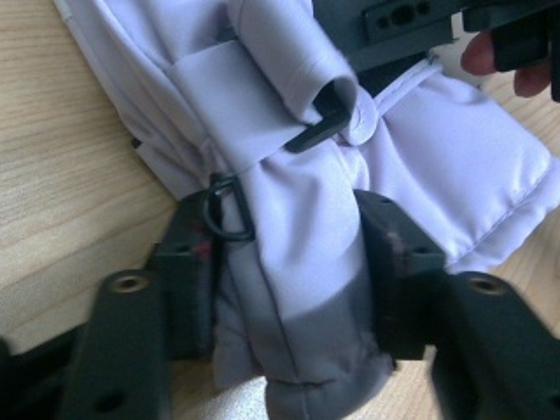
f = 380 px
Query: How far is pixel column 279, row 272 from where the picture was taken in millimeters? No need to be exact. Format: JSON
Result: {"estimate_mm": 80}
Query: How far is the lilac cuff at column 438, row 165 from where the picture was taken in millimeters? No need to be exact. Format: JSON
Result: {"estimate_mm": 123}
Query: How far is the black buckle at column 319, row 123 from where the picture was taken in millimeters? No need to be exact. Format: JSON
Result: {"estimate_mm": 90}
